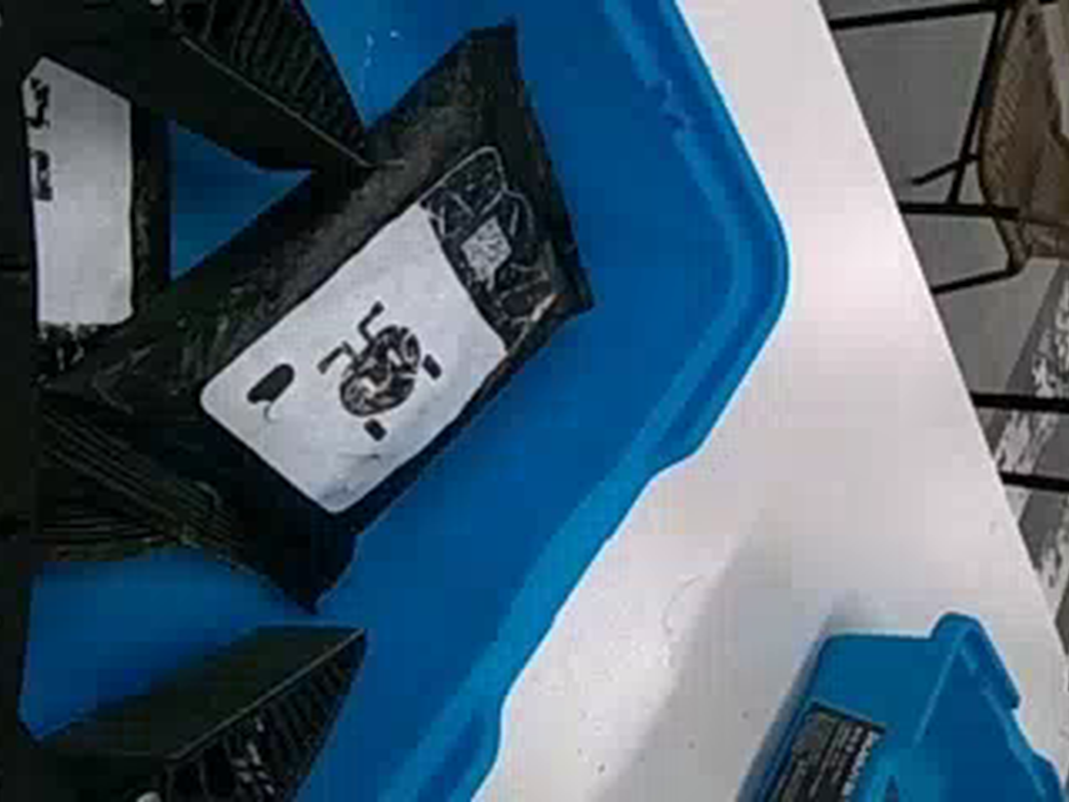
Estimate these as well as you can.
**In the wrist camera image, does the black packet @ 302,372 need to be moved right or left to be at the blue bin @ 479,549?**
right

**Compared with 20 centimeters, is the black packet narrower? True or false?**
true

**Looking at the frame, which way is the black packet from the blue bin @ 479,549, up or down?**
up

